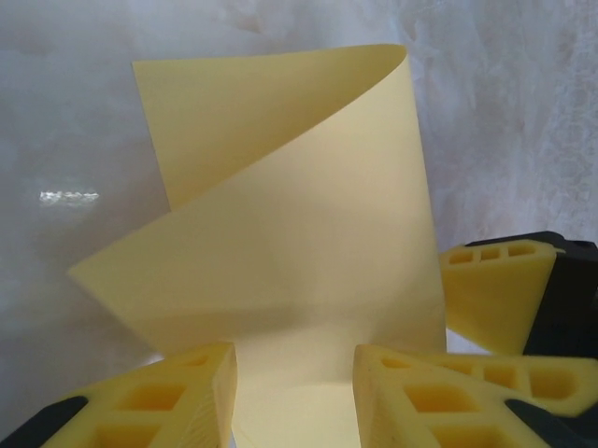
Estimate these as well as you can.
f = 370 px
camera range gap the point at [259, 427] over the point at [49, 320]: 0.04 metres
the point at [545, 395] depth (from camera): 0.08 metres
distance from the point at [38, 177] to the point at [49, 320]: 0.03 metres
